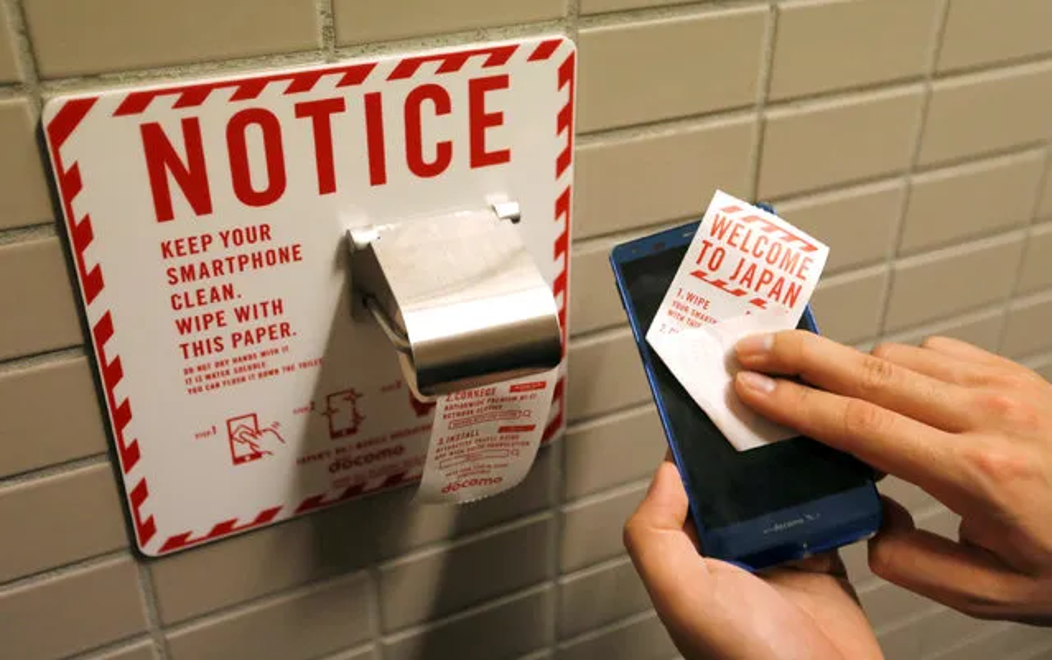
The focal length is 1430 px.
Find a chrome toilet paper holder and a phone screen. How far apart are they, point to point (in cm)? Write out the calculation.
Chrome toilet paper holder: pixel (456, 298), depth ≈ 50.4 cm
Phone screen: pixel (713, 453), depth ≈ 56.9 cm
Difference across the image ≈ 11.6 cm
Depth difference = 56.9 - 50.4 = 6.5 cm
Total distance = √(difference across the image² + depth difference²) = √(11.6² + 6.5²) = 13.3 cm
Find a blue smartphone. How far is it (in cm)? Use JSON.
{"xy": [743, 481], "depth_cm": 57.2}
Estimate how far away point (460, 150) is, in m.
0.558
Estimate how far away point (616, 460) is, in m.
0.679
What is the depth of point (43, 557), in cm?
55.5
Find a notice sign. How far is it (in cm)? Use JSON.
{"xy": [275, 264], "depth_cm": 54.2}
